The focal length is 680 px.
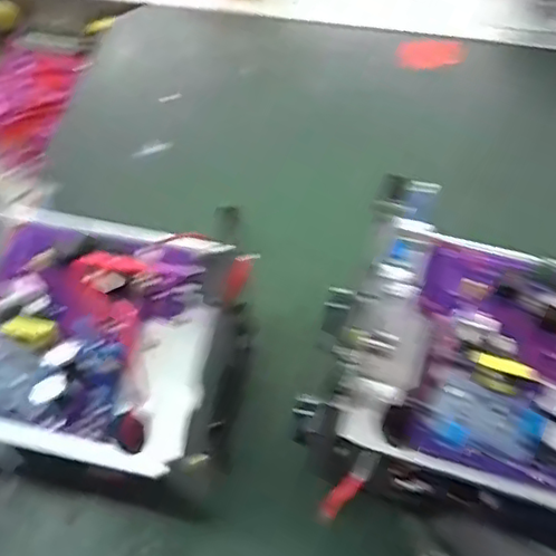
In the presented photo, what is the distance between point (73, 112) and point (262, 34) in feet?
0.71

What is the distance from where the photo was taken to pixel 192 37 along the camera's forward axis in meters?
0.68

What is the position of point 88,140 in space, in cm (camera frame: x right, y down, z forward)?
(-19.6, -14.4, 67.0)

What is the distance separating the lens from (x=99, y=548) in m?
0.51

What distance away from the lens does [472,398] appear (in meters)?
0.40

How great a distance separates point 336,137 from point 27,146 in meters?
0.35

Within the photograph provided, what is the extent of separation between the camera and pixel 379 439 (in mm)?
410

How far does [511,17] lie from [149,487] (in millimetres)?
597

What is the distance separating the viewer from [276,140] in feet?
2.36

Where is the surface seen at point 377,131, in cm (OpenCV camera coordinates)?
(10.7, -16.3, 72.6)

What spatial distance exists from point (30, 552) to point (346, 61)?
1.729ft

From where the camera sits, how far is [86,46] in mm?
752

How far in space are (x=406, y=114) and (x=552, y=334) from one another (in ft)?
1.24

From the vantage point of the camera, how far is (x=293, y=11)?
769 millimetres

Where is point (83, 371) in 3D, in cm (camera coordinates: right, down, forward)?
(-11.5, 5.2, 39.8)

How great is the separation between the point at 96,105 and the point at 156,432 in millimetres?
394

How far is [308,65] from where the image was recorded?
2.273 ft

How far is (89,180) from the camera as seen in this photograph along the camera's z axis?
66.6cm
